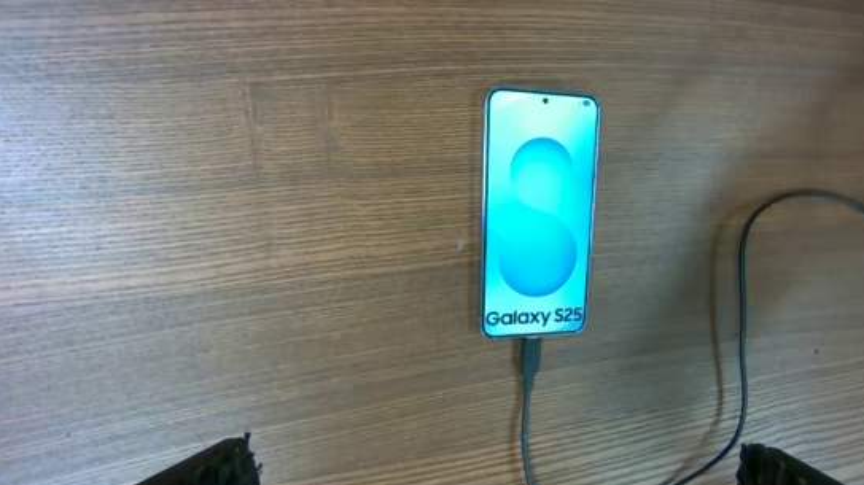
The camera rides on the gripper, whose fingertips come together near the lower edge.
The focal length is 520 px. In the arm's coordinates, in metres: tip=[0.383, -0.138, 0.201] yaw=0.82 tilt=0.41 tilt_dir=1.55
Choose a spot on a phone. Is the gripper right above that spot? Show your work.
Phone: pixel (540, 121)
Where the gripper would land: (388, 278)
Offset right in the picture ≈ 0.088 m
Offset up in the picture ≈ 0.090 m
Picture right, in the arm's axes = (cos(yaw), sin(yaw)) = (cos(0.82), sin(0.82)) = (0.682, 0.731)
Picture up, in the arm's axes = (-sin(yaw), cos(yaw)) = (-0.731, 0.682)
Move = offset right × picture right + offset up × picture up = 0.088 × (0.682, 0.731) + 0.090 × (-0.731, 0.682) = (-0.006, 0.126) m
Goal = tip + move = (0.383, -0.138) + (-0.006, 0.126) = (0.377, -0.012) m
Length of the move = √((-0.006)² + 0.126²) = 0.126 m
Lined up (within 0.02 m)? 0.126 ≥ 0.02, so no
